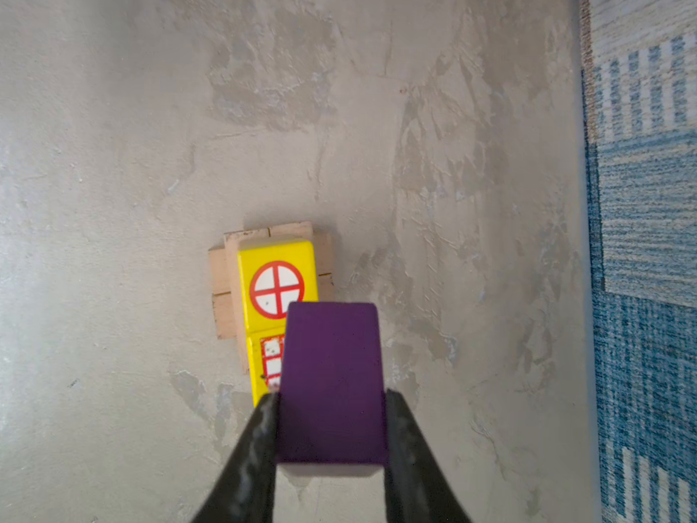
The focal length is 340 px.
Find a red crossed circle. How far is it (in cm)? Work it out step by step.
Location: (276, 264)
Edge pixels: (255, 309), (296, 268)
Apparent size = √((296 − 255)² + (309 − 268)²) = 58 px
Physical size ≈ 2.1 cm
Distance = focal length × physical size / apparent size = 340 × 2.1 / 58 = 12.3 cm
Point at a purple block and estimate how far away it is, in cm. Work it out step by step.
Location: (331, 409)
Edge pixels: (281, 382), (383, 384)
Apparent size = √((383 − 281)² + (384 − 382)²) = 102 px
Physical size ≈ 2.8 cm
Distance = focal length × physical size / apparent size = 340 × 2.8 / 102 = 9.3 cm
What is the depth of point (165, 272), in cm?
20.0
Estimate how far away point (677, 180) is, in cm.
26.4
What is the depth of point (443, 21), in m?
0.25
